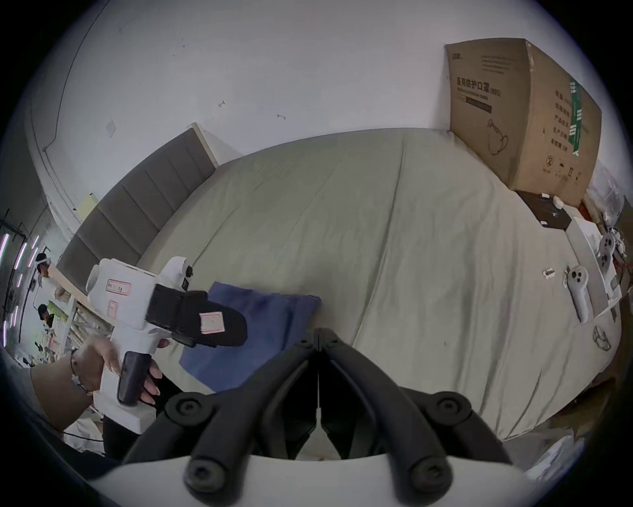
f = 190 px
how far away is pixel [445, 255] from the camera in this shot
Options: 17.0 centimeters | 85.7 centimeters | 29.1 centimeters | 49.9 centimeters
29.1 centimeters
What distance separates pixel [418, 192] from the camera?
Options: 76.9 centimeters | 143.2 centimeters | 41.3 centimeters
41.3 centimeters
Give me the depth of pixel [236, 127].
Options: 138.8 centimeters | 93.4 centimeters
93.4 centimeters
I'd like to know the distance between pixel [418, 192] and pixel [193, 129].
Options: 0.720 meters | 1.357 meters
1.357 meters
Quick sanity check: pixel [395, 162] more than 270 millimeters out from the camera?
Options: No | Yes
Yes
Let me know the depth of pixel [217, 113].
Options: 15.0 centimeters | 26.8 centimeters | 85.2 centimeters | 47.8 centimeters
85.2 centimeters
